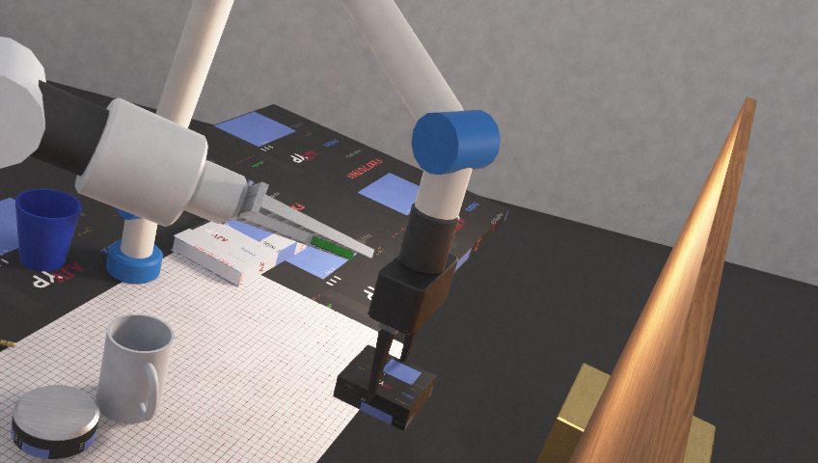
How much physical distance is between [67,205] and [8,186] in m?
2.171

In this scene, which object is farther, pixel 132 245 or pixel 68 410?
pixel 132 245

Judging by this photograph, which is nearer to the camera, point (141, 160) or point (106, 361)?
point (141, 160)

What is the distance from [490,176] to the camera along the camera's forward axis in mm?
4280

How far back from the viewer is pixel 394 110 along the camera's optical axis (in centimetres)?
412.3

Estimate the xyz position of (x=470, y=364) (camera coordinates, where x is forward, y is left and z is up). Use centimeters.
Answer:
(297.5, -21.1, -45.7)

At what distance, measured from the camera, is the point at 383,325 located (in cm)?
82.4

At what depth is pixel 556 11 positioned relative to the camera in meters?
3.914

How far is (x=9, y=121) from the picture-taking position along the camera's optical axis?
55.4 cm

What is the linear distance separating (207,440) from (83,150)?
49.0 centimetres

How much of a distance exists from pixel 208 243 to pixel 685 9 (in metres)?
3.207

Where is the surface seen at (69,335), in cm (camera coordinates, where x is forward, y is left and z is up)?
(106.9, 42.0, -12.8)

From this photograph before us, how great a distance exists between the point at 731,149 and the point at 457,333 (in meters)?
1.976

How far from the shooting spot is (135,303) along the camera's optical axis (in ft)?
3.820

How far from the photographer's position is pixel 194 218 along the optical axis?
141.1 cm

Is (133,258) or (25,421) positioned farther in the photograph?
(133,258)

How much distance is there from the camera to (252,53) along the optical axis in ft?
13.106
